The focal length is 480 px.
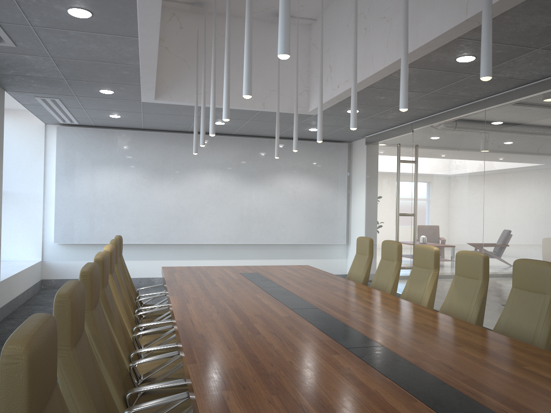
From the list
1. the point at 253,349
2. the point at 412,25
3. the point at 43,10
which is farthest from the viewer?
the point at 412,25

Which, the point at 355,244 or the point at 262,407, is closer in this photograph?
the point at 262,407

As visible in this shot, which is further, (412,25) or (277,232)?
(277,232)

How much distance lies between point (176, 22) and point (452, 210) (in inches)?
214

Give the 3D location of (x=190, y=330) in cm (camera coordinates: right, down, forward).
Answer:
(-61, 89, 344)

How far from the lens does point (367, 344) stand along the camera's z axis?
10.4 ft

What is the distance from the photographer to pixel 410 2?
5.12m

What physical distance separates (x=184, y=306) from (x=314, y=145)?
7821 millimetres

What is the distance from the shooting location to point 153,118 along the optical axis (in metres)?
9.21

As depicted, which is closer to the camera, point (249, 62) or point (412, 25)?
point (249, 62)

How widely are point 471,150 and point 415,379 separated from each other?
5.70 meters

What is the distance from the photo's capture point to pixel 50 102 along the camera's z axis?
7.95 meters

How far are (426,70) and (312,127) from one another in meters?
4.29

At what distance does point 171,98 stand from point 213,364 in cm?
580

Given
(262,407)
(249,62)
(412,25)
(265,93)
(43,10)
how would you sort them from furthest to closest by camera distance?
1. (265,93)
2. (412,25)
3. (43,10)
4. (249,62)
5. (262,407)

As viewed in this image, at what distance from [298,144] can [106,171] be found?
4410 mm

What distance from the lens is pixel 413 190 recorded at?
9001 millimetres

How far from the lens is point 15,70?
6.15m

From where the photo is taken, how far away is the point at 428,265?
5.38 m

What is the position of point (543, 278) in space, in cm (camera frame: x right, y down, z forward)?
(215, 57, 382)

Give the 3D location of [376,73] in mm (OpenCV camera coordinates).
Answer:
(1259, -1646, 5921)

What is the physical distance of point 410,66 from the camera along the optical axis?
18.5 feet

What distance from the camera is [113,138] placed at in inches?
405
